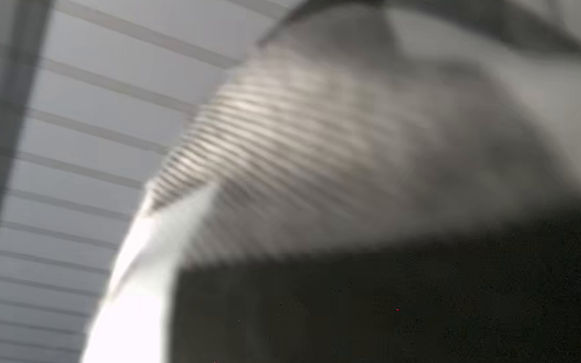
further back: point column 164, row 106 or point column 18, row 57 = point column 164, row 106
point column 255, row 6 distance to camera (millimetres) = 358
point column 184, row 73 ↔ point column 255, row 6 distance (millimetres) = 81
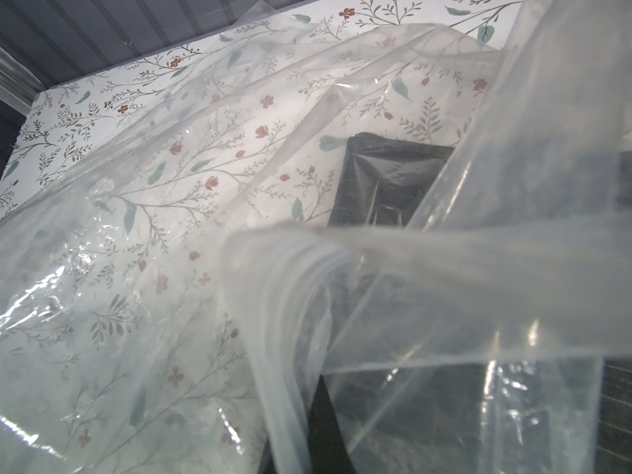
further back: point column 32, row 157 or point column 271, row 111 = point column 32, row 157
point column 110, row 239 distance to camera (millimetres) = 272
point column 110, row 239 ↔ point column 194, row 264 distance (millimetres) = 108
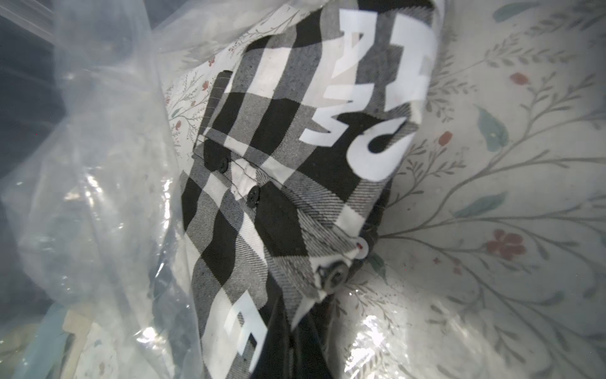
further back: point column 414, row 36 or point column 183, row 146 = point column 183, row 146
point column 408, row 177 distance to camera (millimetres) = 153
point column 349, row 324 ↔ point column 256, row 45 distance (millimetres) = 240
